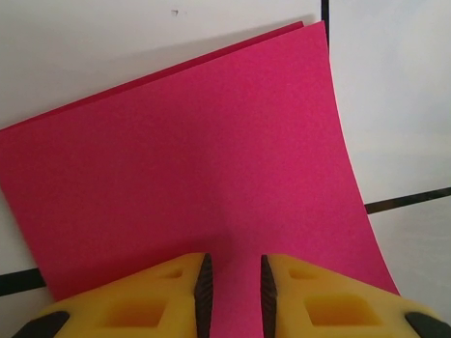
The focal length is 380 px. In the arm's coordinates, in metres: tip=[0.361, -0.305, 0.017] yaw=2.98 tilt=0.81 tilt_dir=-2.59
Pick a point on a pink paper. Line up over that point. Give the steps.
Pink paper: pixel (216, 155)
Where the gripper would land: (218, 263)
Offset right in the picture ≈ -0.001 m
Offset up in the picture ≈ 0.027 m
Picture right, in the arm's axes = (cos(yaw), sin(yaw)) = (cos(2.98), sin(2.98)) = (-0.987, 0.161)
Picture up, in the arm's axes = (-sin(yaw), cos(yaw)) = (-0.161, -0.987)
Move = offset right * picture right + offset up * picture up = -0.001 * (-0.987, 0.161) + 0.027 * (-0.161, -0.987) = (-0.003, -0.027) m
Goal = tip + move = (0.361, -0.305) + (-0.003, -0.027) = (0.358, -0.332) m
Length of the move = sqrt((-0.003)^2 + (-0.027)^2) = 0.027 m
Already lined up (within 0.02 m)? 0.027 >= 0.02, so no
